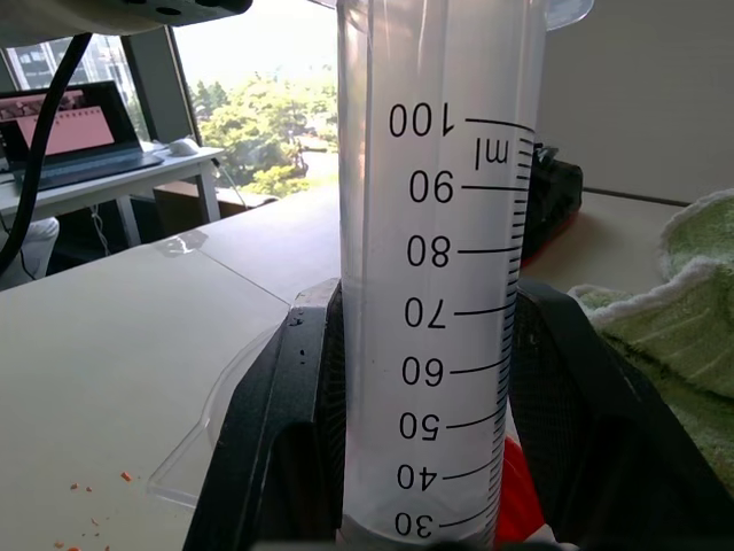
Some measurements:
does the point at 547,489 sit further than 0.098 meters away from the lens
No.

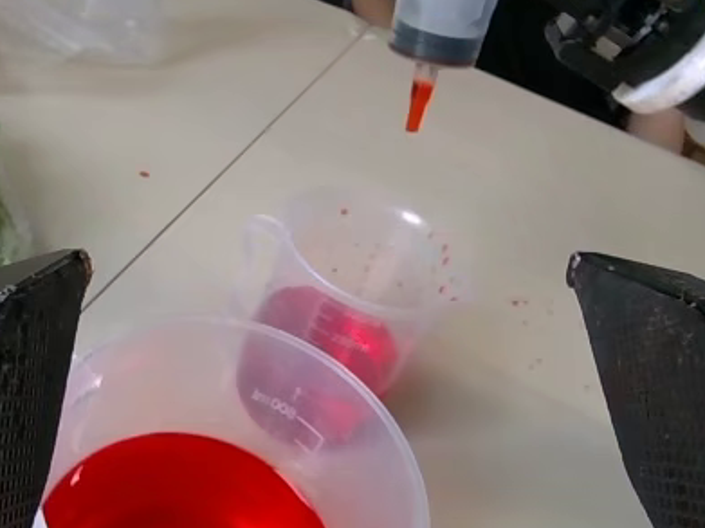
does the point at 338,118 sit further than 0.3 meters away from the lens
Yes.

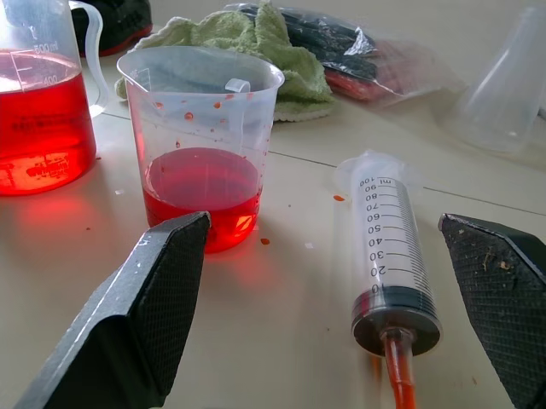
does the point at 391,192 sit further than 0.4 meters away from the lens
No.

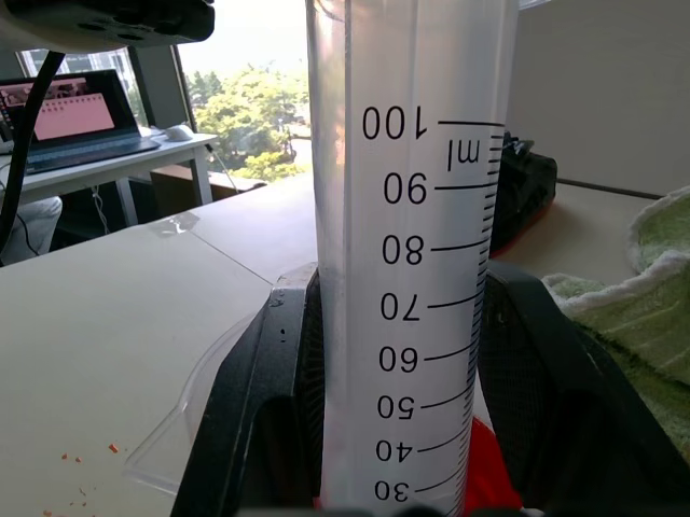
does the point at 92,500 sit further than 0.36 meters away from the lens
No.

